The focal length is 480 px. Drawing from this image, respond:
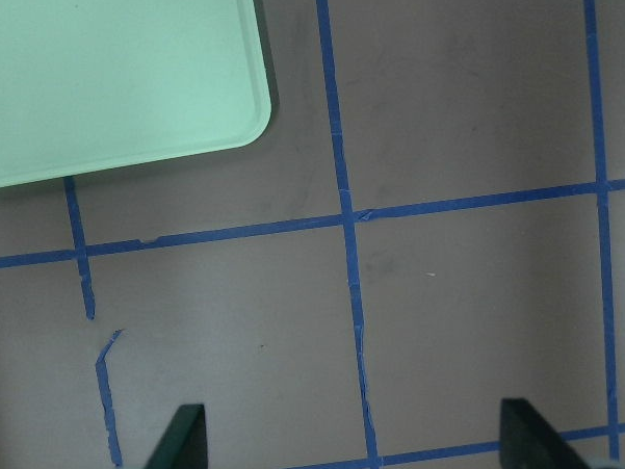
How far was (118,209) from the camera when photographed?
1.423 ft

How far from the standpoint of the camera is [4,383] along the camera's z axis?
17.72 inches

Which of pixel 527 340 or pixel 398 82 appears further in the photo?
pixel 527 340

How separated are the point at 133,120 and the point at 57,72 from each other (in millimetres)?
75

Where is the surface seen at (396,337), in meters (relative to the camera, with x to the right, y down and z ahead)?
(0.080, 0.097, 0.456)

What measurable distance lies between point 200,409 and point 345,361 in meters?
0.326

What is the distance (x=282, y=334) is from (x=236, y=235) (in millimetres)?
102

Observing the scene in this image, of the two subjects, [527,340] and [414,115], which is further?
[527,340]

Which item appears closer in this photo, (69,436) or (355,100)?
(355,100)

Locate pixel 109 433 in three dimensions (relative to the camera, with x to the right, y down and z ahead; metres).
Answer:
(-0.194, 0.190, 0.459)

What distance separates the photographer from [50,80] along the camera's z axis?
1.365 ft

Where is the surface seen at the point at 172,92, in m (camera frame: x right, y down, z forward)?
(-0.122, -0.124, 0.422)

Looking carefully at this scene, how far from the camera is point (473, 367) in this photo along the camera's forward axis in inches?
18.19

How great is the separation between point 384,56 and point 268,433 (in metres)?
0.365

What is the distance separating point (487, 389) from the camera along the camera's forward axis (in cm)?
46.5

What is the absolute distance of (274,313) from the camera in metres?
0.450

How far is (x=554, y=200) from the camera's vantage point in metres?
0.445

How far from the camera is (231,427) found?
0.462 metres

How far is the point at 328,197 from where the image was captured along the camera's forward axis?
43.8 centimetres

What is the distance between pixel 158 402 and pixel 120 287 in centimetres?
11.6

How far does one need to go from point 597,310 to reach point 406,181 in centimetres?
22.4
